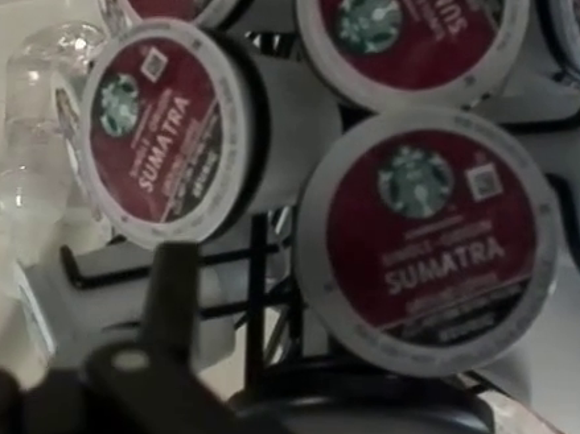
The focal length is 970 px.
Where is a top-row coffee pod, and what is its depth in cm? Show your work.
Position in the image: (424, 242)
Endpoints: (371, 362), (483, 121)
Size in the image = √((483 − 371)² + (362 − 121)²) = 266 px
Physical size ≈ 4.9 cm
Distance = focal length × physical size / size in the image = 970 × 4.9 / 266 = 17.9 cm
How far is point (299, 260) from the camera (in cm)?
17.5
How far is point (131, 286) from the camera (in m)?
0.231
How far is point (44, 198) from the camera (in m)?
0.626
